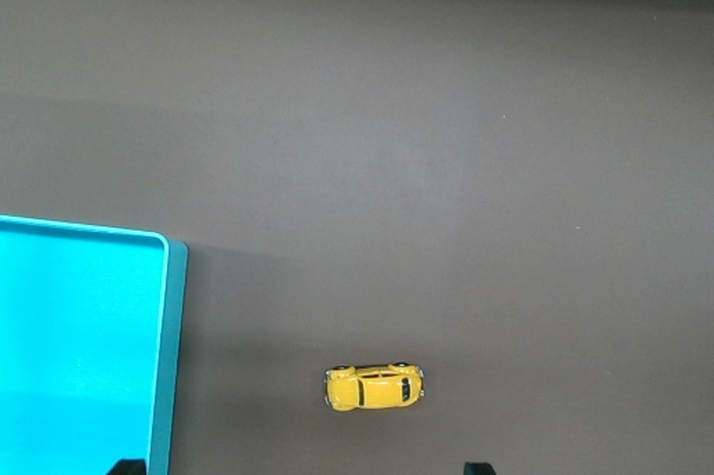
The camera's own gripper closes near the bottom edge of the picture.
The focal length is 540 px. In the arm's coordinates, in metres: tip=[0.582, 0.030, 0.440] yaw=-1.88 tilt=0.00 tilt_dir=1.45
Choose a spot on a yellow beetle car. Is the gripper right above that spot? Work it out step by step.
Yellow beetle car: pixel (381, 385)
Going straight down, the gripper lands at: (333, 290)
Error right in the picture ≈ 0.051 m
Error up in the picture ≈ -0.100 m
Picture right, in the arm's axes = (cos(yaw), sin(yaw)) = (cos(-1.88), sin(-1.88)) = (-0.304, -0.953)
Picture up, in the arm's axes = (-sin(yaw), cos(yaw)) = (0.953, -0.304)
Move = error right × picture right + error up × picture up = 0.051 × (-0.304, -0.953) + (-0.100) × (0.953, -0.304) = (-0.111, -0.018) m
Target = tip + move = (0.582, 0.030) + (-0.111, -0.018) = (0.471, 0.012) m
Distance to move = √((-0.111)² + (-0.018)²) = 0.112 m
Lined up (within 0.02 m)? 0.112 ≥ 0.02, so no
